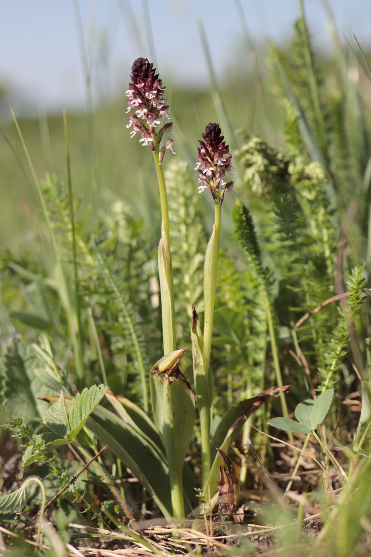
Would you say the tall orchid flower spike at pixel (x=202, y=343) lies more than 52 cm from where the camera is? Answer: Nope.
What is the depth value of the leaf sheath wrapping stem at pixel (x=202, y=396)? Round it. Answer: About 21 cm.
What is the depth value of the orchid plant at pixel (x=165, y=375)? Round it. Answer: About 20 cm.
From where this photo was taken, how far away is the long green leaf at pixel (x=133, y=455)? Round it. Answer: About 23 cm.
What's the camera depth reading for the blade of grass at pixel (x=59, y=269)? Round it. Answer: About 29 cm.
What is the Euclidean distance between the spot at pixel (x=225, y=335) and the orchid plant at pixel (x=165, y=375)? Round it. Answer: About 7 cm.
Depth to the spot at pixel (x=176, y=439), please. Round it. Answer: About 21 cm.
